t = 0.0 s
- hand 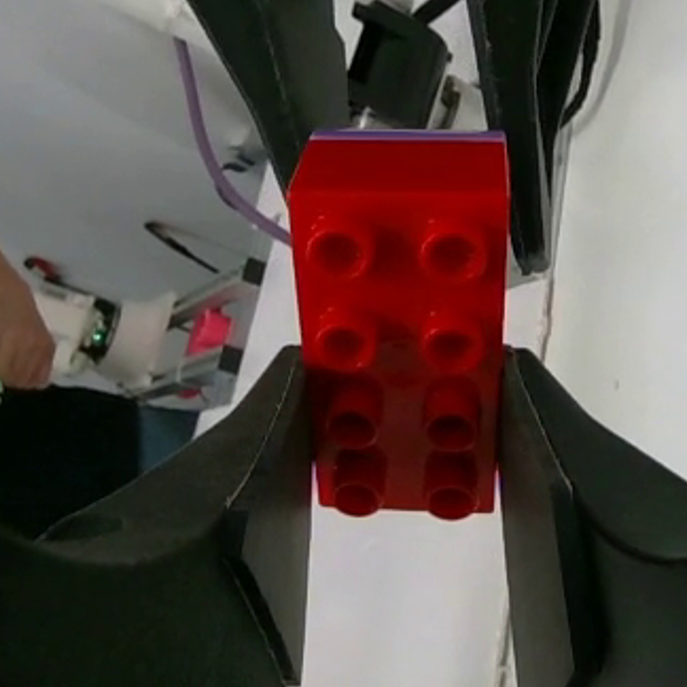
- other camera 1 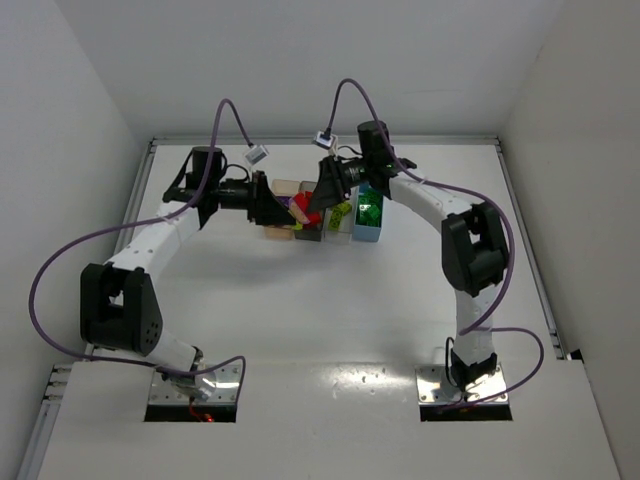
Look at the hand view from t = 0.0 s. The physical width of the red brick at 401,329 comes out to 0.031 m.
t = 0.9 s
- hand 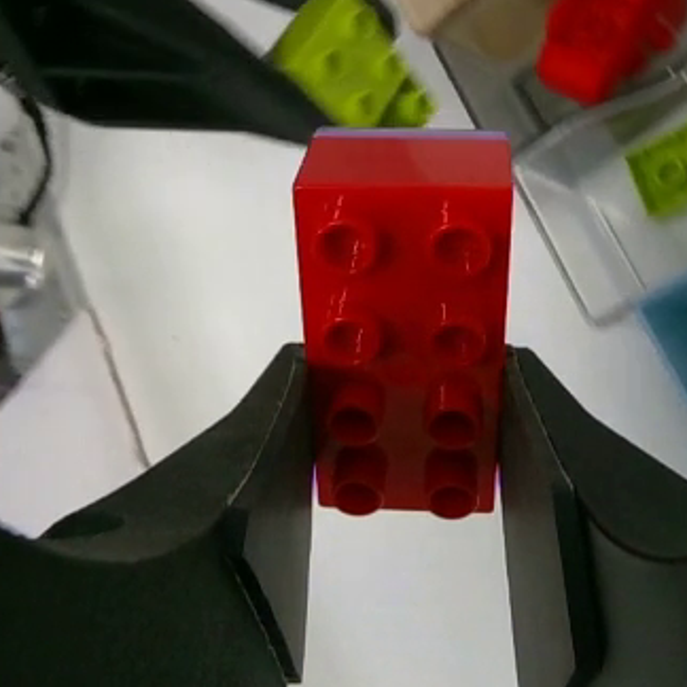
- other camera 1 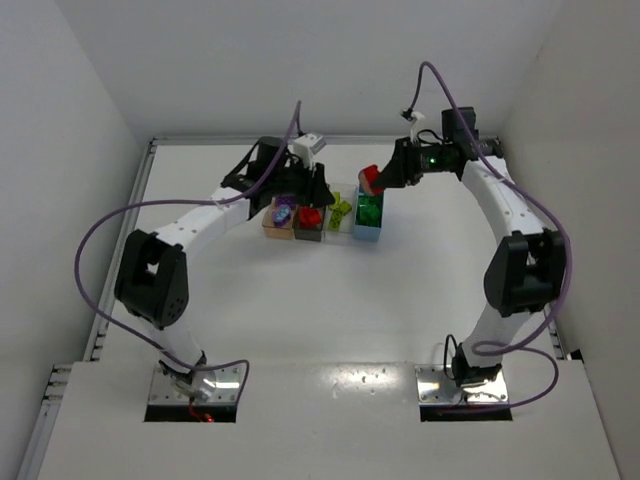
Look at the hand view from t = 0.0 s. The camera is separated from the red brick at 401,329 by 0.128 m.
